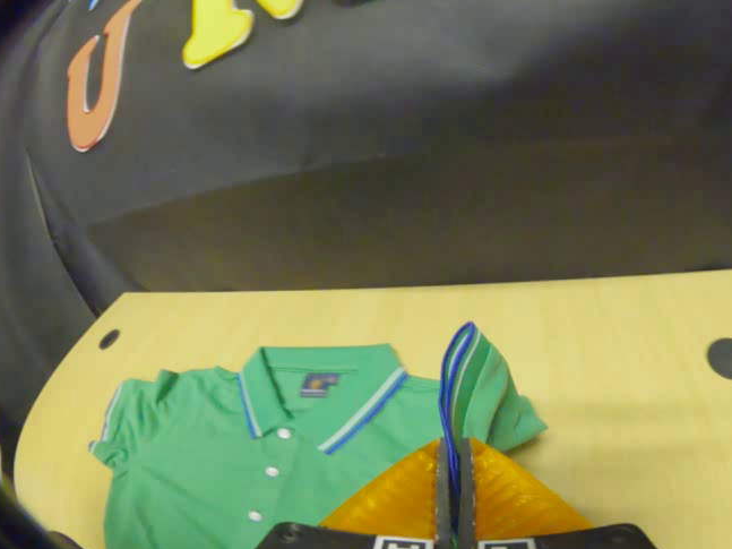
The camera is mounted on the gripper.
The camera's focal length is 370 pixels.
which nearer the spot at x=655, y=116 or the spot at x=376, y=200 - the spot at x=655, y=116
the spot at x=373, y=133 → the spot at x=268, y=257 length - 22.1 centimetres
the spot at x=268, y=257 minus the spot at x=373, y=133 depth - 14.9 centimetres
the spot at x=664, y=199 ↔ the spot at x=376, y=200 distance - 26.6 centimetres
nearest pick (the spot at x=225, y=317, the spot at x=664, y=199) - the spot at x=664, y=199
the spot at x=655, y=116 to the spot at x=697, y=266 straight line - 20.3 centimetres
the spot at x=697, y=266 depth (from camera) - 26.3 centimetres
